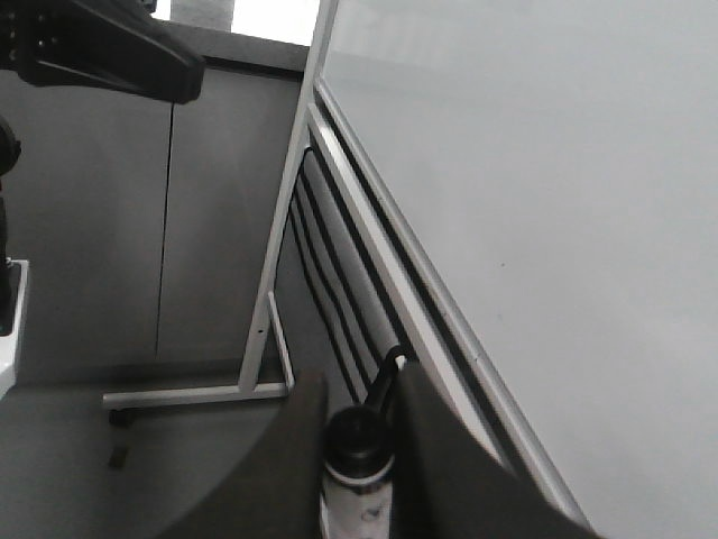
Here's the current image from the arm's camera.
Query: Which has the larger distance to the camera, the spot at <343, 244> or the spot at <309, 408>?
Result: the spot at <343, 244>
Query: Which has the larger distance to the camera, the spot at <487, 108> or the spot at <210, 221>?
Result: the spot at <210, 221>
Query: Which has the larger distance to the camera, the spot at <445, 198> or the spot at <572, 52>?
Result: the spot at <445, 198>
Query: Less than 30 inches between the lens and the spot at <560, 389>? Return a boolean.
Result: true
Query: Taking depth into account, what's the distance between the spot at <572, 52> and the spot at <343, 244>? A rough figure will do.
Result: 15 inches
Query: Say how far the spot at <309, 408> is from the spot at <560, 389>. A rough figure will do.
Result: 10 inches
